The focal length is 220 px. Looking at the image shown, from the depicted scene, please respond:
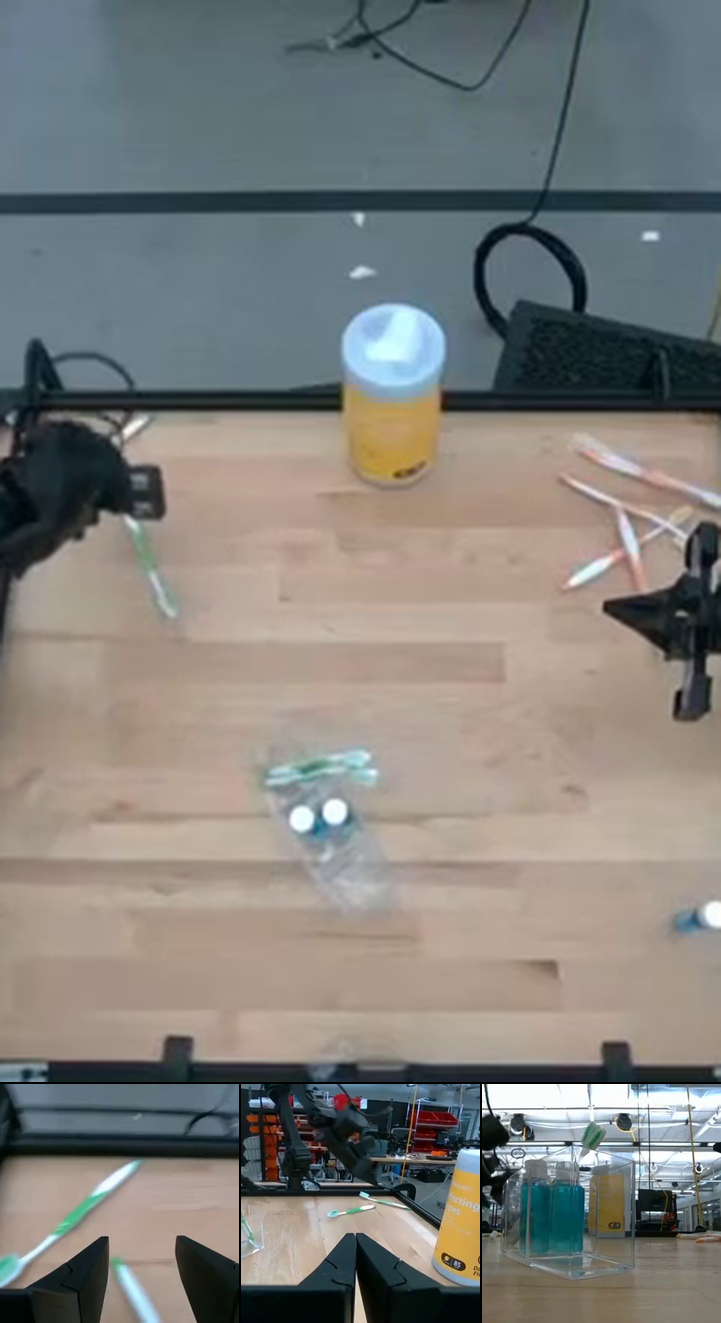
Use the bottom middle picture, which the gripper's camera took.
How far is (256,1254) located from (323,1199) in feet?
1.193

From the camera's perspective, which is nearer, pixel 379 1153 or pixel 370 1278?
pixel 370 1278

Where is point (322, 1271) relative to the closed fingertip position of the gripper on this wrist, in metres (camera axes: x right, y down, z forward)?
(-0.008, 0.002, -0.045)

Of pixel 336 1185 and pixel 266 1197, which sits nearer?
pixel 266 1197

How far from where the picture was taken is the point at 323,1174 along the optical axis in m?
2.456

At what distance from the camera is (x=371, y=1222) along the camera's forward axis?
1.893 feet

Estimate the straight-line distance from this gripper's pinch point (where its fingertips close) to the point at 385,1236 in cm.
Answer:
41.1

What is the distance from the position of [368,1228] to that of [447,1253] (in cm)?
20.3

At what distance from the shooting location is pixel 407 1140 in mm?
2870

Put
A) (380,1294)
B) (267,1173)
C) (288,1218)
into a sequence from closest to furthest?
(380,1294)
(288,1218)
(267,1173)

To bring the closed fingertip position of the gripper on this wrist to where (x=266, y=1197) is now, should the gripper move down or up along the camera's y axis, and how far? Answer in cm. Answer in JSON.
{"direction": "up", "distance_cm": 3.8}

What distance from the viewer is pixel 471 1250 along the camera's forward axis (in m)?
0.353

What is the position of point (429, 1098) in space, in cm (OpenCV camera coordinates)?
(160.4, -245.7, 524.8)

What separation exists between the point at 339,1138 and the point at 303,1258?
330mm

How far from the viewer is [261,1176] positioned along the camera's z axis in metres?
2.746

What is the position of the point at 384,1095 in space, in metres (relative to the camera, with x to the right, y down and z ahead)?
(0.541, -2.568, 5.185)

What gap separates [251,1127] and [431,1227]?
8.851ft

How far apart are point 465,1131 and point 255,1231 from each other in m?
6.110

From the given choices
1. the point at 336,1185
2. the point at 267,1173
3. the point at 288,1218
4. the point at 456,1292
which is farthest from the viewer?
the point at 267,1173

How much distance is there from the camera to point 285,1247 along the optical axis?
41.7 cm

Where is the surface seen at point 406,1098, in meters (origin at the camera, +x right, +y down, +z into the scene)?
(1.092, -2.545, 5.335)

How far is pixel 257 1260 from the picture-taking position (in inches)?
14.35

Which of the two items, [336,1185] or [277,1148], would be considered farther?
[277,1148]

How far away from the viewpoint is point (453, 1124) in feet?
16.846

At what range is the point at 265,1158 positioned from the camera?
2.646 metres

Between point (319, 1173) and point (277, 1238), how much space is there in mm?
2084

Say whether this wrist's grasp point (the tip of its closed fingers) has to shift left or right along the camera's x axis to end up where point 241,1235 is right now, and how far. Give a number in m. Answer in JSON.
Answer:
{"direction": "left", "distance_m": 0.240}
